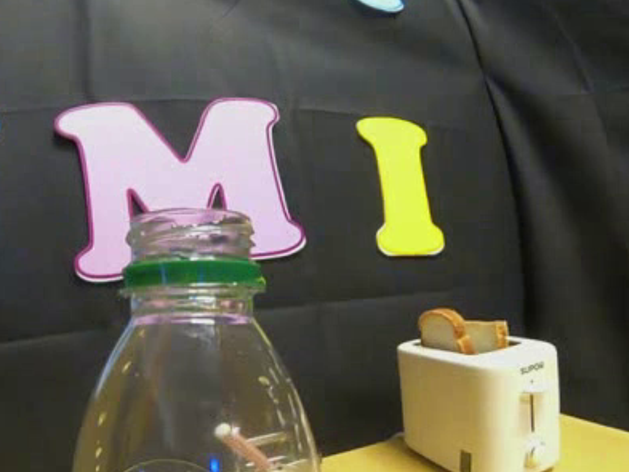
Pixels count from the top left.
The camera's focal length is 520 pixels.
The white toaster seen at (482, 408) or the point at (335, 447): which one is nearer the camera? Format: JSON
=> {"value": "white toaster seen at (482, 408)"}
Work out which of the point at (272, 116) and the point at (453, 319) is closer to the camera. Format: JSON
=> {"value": "point at (453, 319)"}
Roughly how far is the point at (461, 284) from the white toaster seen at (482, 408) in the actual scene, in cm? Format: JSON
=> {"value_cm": 53.1}
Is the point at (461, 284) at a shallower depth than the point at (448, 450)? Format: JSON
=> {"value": false}
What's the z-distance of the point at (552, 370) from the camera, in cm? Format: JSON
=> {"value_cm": 53.3}
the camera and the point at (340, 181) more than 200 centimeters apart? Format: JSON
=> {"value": false}
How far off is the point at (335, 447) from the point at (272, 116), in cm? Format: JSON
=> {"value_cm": 63.2}
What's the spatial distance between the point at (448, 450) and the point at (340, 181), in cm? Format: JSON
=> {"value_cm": 53.5}
